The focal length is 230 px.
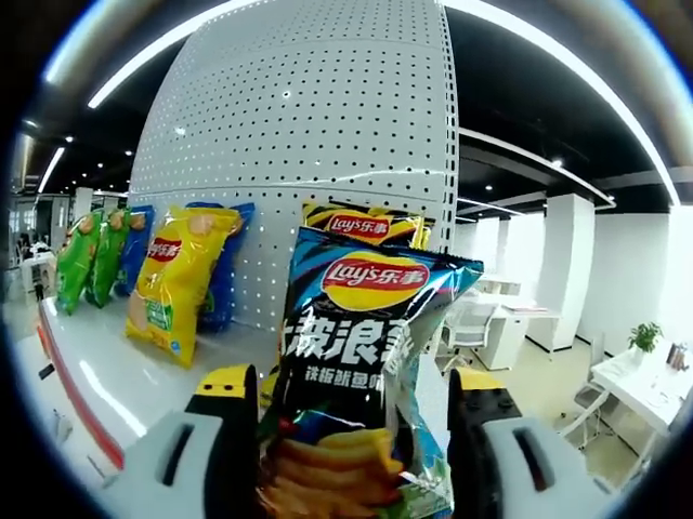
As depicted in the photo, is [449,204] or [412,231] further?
[449,204]

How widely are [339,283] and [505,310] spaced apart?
292.1 cm

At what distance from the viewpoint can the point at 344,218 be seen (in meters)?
0.206

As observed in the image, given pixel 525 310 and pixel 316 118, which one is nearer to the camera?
pixel 316 118

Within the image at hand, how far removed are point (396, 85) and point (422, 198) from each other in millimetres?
187

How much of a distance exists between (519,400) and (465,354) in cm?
111.9

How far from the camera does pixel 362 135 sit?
0.935ft

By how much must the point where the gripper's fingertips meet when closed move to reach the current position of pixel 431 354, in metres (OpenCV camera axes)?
(0.099, 0.086, 0.181)

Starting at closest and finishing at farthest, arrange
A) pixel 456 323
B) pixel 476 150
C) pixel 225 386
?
pixel 225 386, pixel 456 323, pixel 476 150

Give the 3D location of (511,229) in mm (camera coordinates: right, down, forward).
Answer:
(3499, -688, 4313)

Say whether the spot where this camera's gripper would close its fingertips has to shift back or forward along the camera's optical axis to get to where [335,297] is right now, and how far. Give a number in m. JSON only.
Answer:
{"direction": "back", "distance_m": 0.022}

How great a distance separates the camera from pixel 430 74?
263 mm

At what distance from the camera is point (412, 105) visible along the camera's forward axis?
0.274m

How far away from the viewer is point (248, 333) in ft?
0.965

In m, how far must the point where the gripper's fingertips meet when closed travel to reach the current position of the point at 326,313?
0.050

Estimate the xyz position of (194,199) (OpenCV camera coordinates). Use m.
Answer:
(-0.281, -0.104, 0.310)

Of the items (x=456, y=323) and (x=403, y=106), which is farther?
(x=456, y=323)

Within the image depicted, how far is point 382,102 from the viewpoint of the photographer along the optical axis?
0.277m

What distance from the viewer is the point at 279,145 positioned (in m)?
0.295

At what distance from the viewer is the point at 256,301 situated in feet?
1.051

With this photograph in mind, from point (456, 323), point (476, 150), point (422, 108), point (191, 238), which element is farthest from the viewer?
point (476, 150)

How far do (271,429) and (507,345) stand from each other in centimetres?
307.0

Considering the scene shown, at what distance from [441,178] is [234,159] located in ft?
1.034

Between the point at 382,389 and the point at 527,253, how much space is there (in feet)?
15.720

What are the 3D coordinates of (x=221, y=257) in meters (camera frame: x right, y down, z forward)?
(-0.179, -0.003, 0.263)

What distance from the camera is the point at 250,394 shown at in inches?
2.99

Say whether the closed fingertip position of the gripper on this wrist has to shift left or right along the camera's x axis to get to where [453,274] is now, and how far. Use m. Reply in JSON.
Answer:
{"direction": "right", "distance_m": 0.042}
